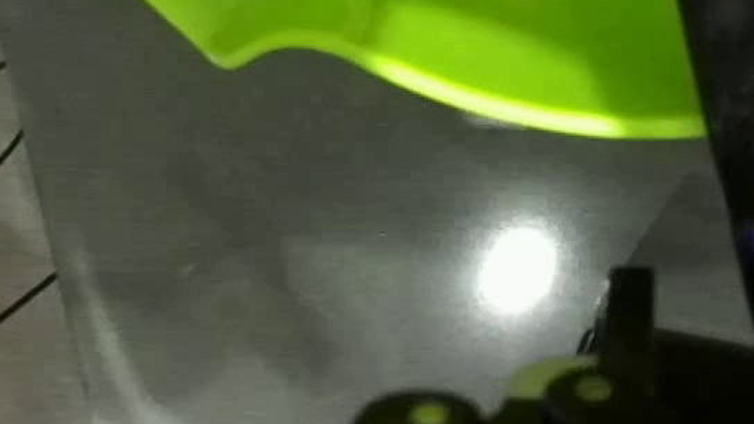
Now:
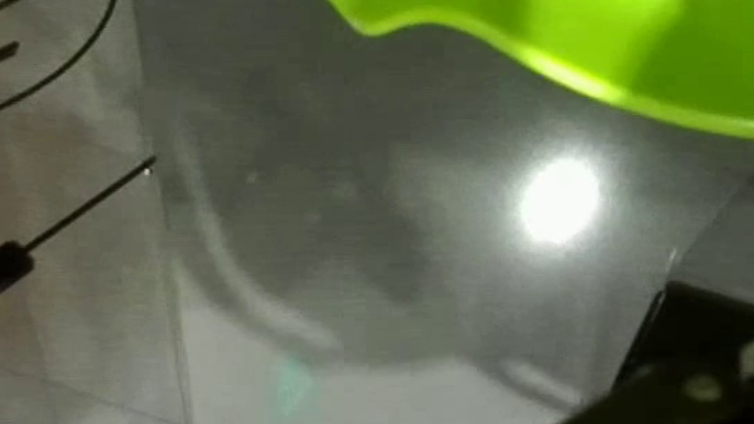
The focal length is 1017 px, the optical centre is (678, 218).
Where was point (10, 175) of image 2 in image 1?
out of view
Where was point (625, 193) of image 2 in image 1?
[544, 229]
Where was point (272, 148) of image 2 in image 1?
[171, 219]
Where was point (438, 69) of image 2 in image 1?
[336, 118]
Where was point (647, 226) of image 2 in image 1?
[570, 262]
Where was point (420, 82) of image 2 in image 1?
[319, 133]
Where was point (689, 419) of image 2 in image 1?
on the gripper
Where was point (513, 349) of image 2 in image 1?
hidden
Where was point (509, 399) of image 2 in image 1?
out of view
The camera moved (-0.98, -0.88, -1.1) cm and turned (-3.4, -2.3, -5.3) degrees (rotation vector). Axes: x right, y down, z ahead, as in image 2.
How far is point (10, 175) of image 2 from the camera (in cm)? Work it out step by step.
Same point in image 1: out of view, so can't triangulate
Estimated depth ≈ 157.5 cm
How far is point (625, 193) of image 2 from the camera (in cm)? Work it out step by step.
Same point in image 1: (544, 229)
Lens distortion: small
Corrected for the turn = (544, 229) rotated by (3.4, 2.3, 5.3) degrees = (587, 158)
Shift in x = 587 − 625 = -38 px
Pixels from centre = 587 − 678 = -91 px
Depth = (focal length × move right − pixels from centre × move ahead) / shift = (1017 × (-0.98) − (-91) × (-1.1)) / (-38) = (-996.66 − 100.1) / (-38) = -1096.76 / (-38) = 28.9 cm
